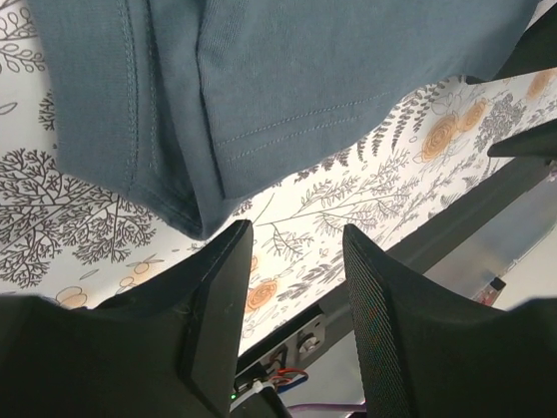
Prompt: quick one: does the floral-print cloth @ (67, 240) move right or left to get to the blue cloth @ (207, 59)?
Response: Right

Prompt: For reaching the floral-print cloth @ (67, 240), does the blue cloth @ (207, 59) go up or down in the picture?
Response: Down

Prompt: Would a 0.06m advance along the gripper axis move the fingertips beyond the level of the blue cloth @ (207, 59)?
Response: Yes

